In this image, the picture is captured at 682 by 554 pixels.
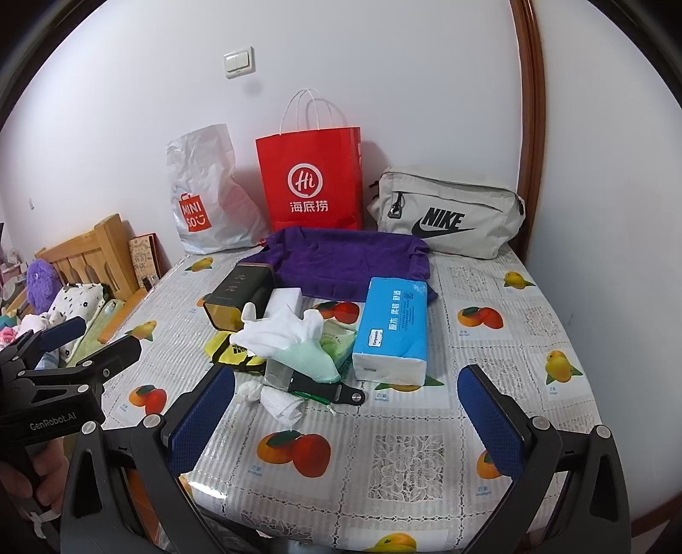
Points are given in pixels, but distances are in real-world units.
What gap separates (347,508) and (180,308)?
0.468m

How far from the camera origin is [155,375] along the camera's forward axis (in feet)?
1.056

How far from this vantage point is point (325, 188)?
565 millimetres

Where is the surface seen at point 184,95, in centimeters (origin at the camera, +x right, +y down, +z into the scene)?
(-49.9, -59.8, 52.2)

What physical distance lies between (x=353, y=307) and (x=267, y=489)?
1.019 feet

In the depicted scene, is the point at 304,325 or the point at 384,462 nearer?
the point at 384,462

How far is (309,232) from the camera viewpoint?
0.621 m

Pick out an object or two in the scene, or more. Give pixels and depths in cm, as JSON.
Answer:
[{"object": "blue tissue pack", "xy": [392, 328], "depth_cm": 31.3}]

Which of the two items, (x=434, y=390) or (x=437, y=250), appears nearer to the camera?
(x=434, y=390)

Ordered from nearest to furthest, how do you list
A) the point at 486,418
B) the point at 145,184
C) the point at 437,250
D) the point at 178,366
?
the point at 486,418 → the point at 178,366 → the point at 437,250 → the point at 145,184

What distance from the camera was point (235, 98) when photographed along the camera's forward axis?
0.543 m

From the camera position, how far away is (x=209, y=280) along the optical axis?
1.757ft

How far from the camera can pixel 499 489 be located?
179 mm

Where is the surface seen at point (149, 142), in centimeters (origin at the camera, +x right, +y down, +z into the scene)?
(-67.5, -50.6, 60.2)

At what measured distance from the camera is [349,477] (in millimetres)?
218

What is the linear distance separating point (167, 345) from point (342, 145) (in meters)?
0.527

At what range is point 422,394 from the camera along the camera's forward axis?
0.969 feet

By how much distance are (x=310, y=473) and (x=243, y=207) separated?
0.579m
